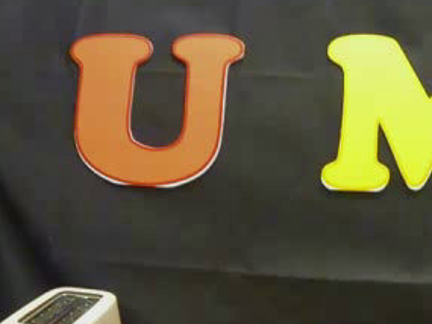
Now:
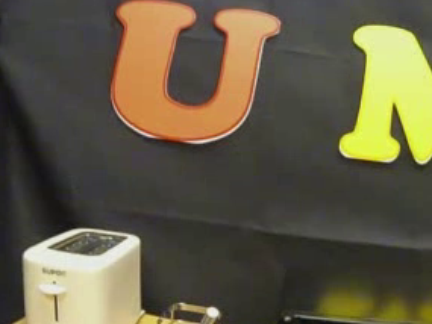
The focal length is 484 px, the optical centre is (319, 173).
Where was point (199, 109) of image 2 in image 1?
[167, 150]
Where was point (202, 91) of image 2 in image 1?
[168, 130]
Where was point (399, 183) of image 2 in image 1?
[392, 213]
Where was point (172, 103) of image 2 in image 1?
[138, 146]
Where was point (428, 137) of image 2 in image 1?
[421, 158]
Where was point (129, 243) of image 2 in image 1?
[104, 303]
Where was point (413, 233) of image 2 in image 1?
[412, 267]
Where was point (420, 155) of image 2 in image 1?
[414, 179]
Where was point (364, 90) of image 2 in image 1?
[345, 111]
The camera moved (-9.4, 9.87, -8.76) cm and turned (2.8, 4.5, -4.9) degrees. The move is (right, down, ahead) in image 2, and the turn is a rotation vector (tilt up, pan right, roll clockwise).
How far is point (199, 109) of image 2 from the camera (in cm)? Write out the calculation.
Same point in image 1: (167, 150)
Lens distortion: too large to triangulate
Estimated depth: about 85.2 cm
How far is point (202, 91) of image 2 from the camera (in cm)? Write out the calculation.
Same point in image 1: (168, 130)
Lens distortion: too large to triangulate
Estimated depth: about 85.5 cm
